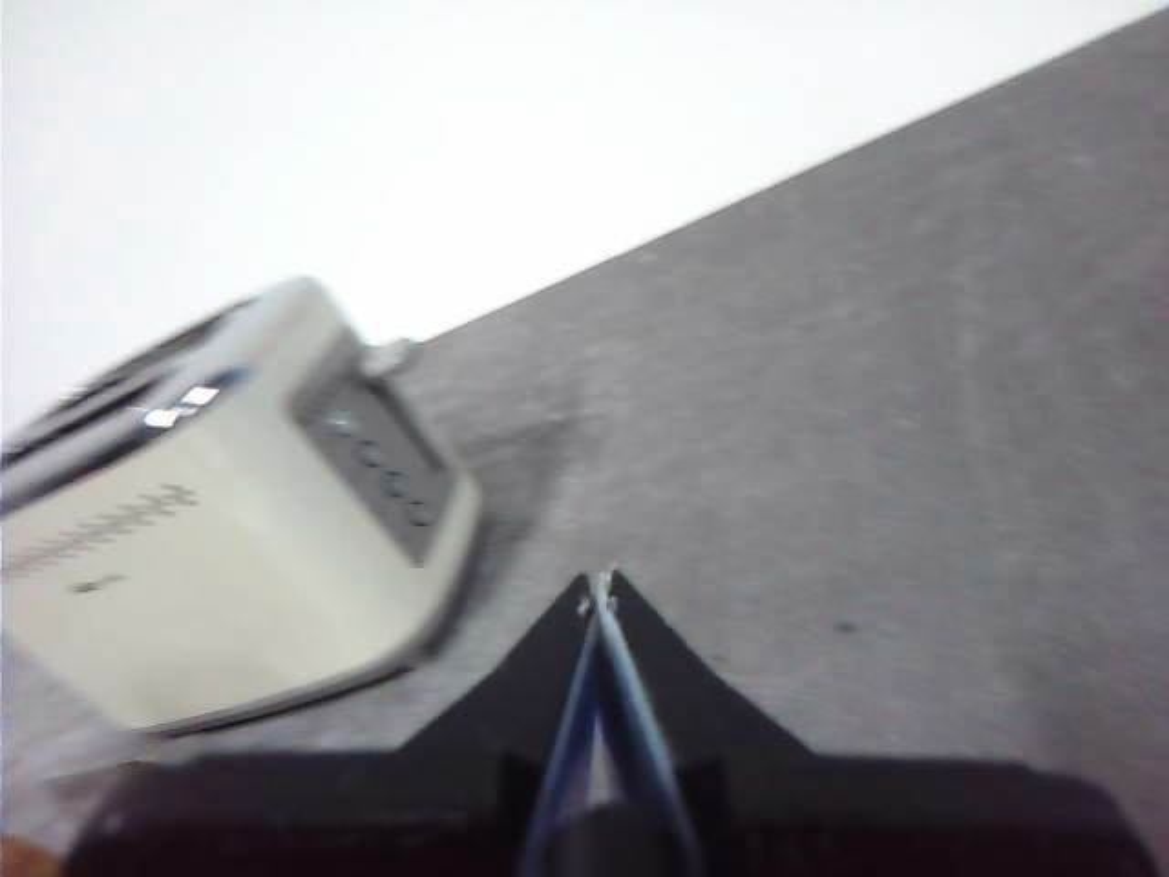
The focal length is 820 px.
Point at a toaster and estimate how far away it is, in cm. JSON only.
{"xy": [242, 528], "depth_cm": 37.1}
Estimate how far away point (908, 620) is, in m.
0.31
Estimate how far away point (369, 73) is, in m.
0.73
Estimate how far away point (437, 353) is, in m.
0.83
